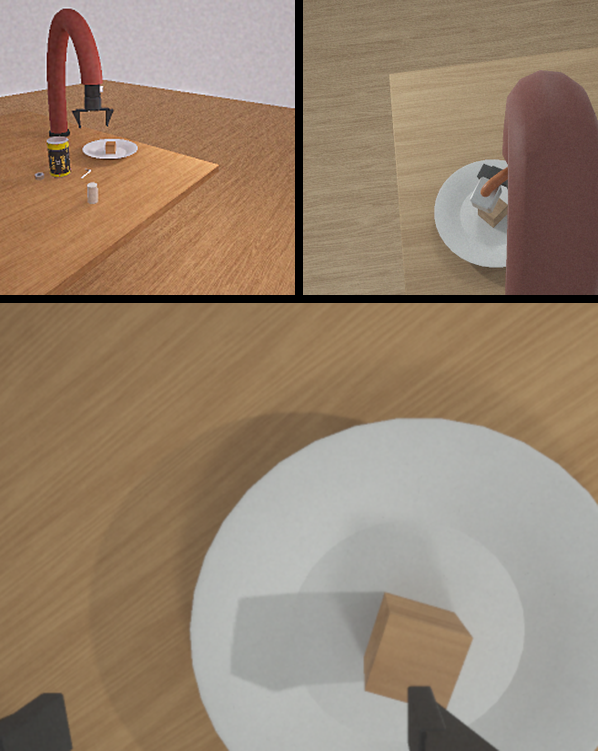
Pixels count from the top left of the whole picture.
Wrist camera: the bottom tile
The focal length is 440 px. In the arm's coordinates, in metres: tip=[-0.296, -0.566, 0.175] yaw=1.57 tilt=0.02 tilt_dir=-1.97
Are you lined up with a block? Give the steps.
Block: at (414, 650)
Going straight down, the gripper lands at: (291, 610)
Error right in the image ≈ 0.058 m
Error up in the image ≈ -0.008 m
Image right, in the arm's axes = (cos(yaw), sin(yaw)) = (cos(1.57), sin(1.57)) = (0.001, 1.000)
Image up, in the arm's axes = (-sin(yaw), cos(yaw)) = (-1.000, 0.001)
Move = error right × image right + error up × image up = 0.058 × (0.001, 1.000) + (-0.008) × (-1.000, 0.001) = (0.008, 0.058) m
New position = tip + move = (-0.296, -0.566) + (0.008, 0.058) = (-0.288, -0.508) m
Distance to move = √(0.008² + 0.058²) = 0.059 m
Lined up (within 0.02 m)? 0.059 ≥ 0.02, so no
